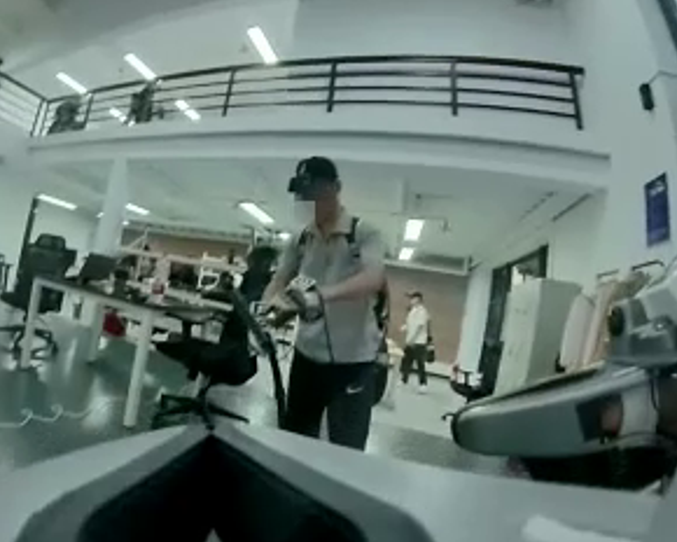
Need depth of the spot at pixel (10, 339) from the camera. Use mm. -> It's roughly 2184 mm from the lens.
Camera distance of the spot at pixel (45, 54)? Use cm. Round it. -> Approximately 388 cm.
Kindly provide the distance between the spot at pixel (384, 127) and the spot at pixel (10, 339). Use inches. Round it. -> ~156 in
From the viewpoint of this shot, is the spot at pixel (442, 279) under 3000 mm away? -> No
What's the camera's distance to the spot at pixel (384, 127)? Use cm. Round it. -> That's 321 cm.
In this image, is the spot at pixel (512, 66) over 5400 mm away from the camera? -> No
